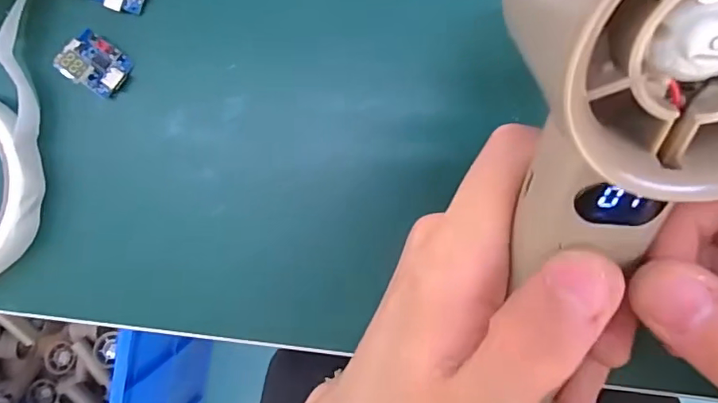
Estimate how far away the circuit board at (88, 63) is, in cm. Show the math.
Edges: (64, 46), (122, 86)
Real size ≈ 3.2 cm
Apparent size = √((122 − 64)² + (86 − 46)²) = 70 px
Focal length ≈ 500 px
Distance from the camera = focal length × real size / apparent size = 500 × 3.2 / 70 = 22.9 cm
